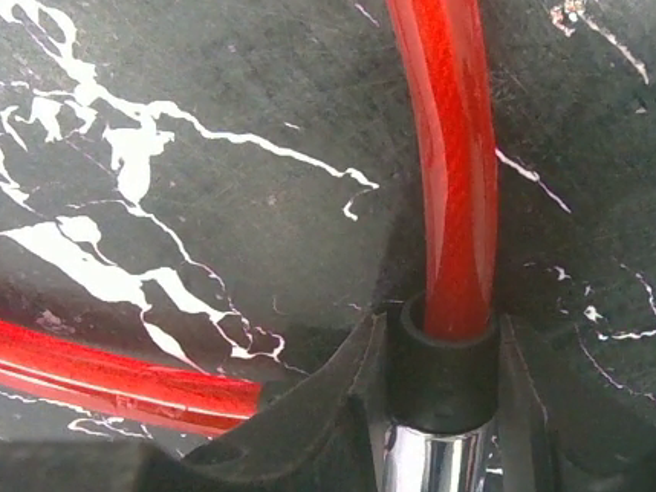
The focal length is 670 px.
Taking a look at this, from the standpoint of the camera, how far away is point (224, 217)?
0.143m

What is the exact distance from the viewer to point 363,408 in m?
0.092

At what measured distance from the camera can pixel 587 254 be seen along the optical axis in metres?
0.132

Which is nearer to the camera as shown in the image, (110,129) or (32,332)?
(110,129)

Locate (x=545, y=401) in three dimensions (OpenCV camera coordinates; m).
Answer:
(0.030, 0.022, 0.088)

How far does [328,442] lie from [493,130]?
61 millimetres

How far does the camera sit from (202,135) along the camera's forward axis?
0.438 feet

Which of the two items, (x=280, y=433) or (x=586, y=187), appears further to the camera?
(x=586, y=187)

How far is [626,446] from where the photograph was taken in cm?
7.0

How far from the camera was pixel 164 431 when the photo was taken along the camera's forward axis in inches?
7.16

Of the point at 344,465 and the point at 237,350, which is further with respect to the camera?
the point at 237,350

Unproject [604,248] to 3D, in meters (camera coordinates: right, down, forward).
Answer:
(0.057, 0.001, 0.130)

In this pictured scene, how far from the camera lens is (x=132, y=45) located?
0.414ft

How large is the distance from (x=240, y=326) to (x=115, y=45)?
0.216 feet

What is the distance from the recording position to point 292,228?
14.2 centimetres

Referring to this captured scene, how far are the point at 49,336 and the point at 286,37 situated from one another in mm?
88

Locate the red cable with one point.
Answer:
[442, 100]

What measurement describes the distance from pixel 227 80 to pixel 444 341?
0.064 m
